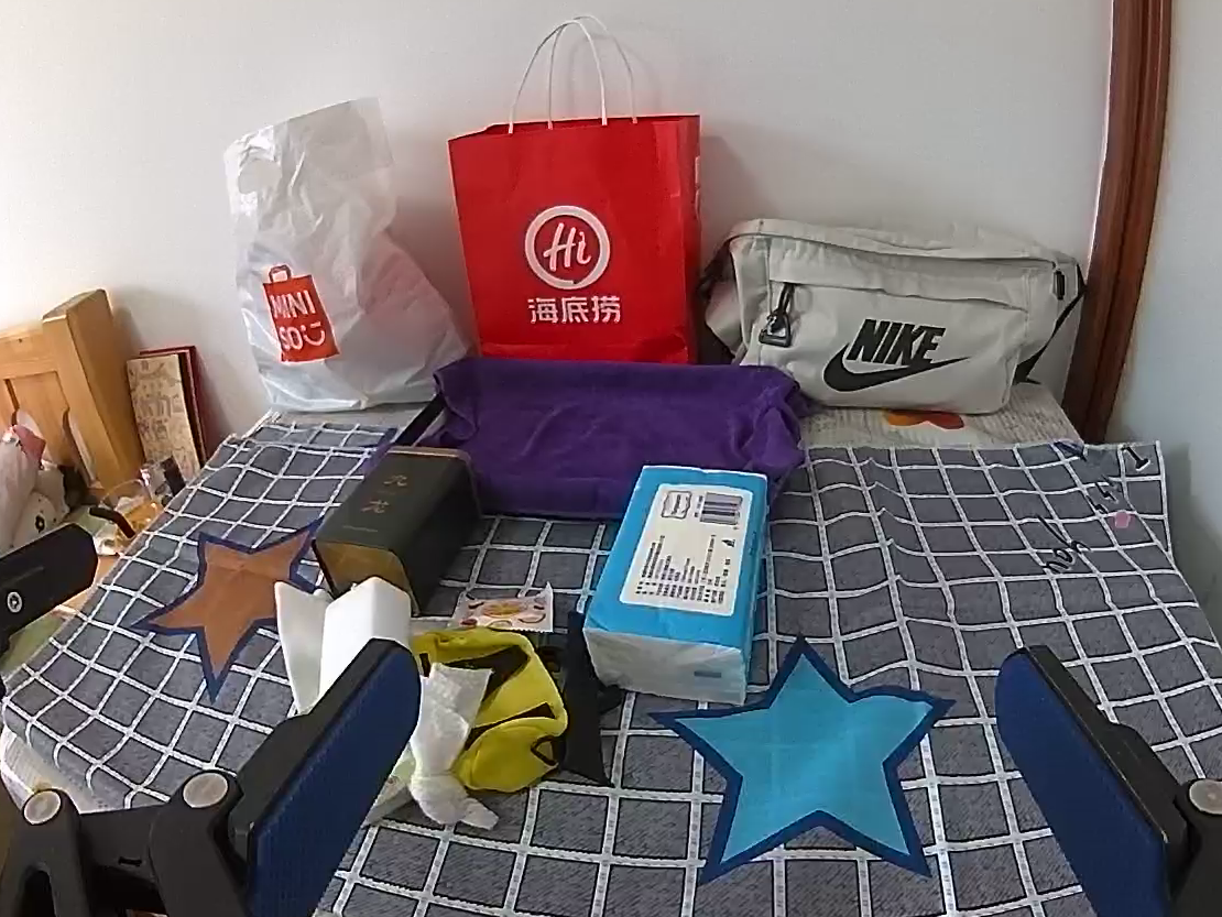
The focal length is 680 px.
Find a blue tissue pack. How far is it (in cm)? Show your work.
Location: (673, 609)
Edge pixels: (603, 572), (757, 591)
Size in pixels = √((757 − 603)² + (591 − 572)²) = 155 px
Real size ≈ 9.1 cm
Distance from the camera = focal length × real size ÷ size in pixels = 680 × 9.1 ÷ 155 = 39.9 cm
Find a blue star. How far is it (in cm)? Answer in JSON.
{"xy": [814, 753], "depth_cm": 34.0}
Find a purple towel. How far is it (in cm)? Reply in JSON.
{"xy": [557, 440], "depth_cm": 60.8}
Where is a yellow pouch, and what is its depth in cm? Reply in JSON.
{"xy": [514, 749], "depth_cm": 31.2}
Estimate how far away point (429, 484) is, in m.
0.455
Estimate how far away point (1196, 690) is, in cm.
34.0
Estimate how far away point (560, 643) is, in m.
0.411
